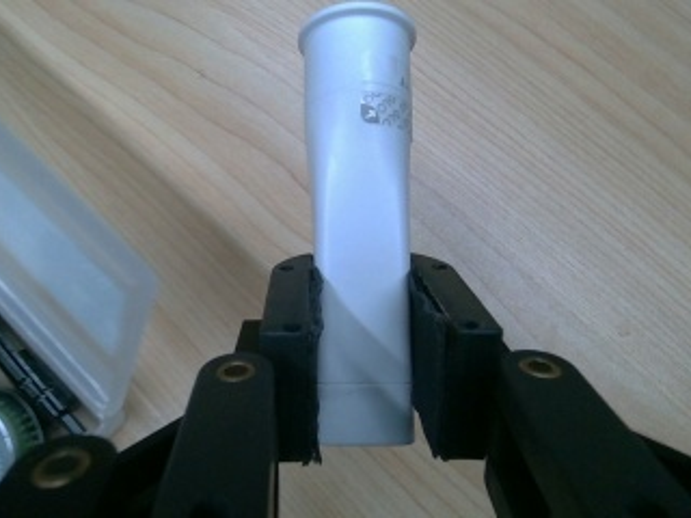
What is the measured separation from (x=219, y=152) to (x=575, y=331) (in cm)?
14.9

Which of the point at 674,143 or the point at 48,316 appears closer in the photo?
the point at 48,316

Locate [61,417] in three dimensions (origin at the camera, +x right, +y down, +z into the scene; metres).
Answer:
(-0.095, 0.053, 0.150)

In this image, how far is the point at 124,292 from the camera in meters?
0.167

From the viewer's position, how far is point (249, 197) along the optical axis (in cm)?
17.8

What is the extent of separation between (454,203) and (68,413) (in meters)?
0.156

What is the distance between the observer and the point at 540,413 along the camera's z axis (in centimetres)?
6.2

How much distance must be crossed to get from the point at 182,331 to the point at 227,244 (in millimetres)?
35

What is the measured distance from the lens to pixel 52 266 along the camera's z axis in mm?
167

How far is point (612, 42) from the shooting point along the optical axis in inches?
7.95

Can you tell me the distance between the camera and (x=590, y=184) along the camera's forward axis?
187 millimetres

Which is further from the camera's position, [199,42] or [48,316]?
[199,42]

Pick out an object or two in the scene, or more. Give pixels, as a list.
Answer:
- white tube [361,206]

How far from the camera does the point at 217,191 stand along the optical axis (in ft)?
0.583

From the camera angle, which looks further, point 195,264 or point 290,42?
point 290,42

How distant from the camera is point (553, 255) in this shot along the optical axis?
179 millimetres

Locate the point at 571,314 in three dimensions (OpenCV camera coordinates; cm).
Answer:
(8.2, 2.0, 17.5)

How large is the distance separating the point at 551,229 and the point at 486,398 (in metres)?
0.124
